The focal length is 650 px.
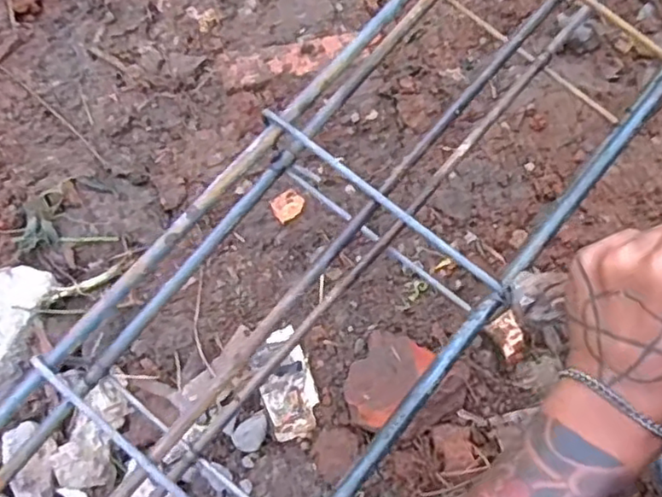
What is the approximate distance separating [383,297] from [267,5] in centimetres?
35.8

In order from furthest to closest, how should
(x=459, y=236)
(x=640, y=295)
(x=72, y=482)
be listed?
(x=459, y=236) > (x=72, y=482) > (x=640, y=295)

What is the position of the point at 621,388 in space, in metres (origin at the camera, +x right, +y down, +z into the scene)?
(0.129, 0.062, 0.289)

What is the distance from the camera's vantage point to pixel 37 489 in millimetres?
589

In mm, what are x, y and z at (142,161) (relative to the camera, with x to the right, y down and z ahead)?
(-199, -92, 686)

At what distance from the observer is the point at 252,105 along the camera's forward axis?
2.246ft

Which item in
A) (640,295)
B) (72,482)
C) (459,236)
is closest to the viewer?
(640,295)

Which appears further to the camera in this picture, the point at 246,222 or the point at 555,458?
the point at 246,222

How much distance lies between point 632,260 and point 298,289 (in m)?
0.181

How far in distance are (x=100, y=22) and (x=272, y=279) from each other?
371mm

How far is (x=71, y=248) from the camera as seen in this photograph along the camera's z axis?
0.651 meters

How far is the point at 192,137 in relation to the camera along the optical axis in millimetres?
691

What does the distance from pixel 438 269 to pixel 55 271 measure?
1.248 feet

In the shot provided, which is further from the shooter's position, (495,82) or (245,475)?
(495,82)

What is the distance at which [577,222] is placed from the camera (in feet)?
2.091

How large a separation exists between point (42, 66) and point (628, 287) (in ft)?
2.259

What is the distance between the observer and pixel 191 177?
67.4 cm

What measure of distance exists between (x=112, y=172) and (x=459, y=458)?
1.457 feet

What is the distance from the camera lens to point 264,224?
66.4cm

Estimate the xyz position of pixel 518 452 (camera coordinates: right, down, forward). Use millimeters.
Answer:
(85, 93, 296)

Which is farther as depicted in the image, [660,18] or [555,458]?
[660,18]

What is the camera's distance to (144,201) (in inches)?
26.20

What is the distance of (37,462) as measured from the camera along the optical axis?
593 millimetres
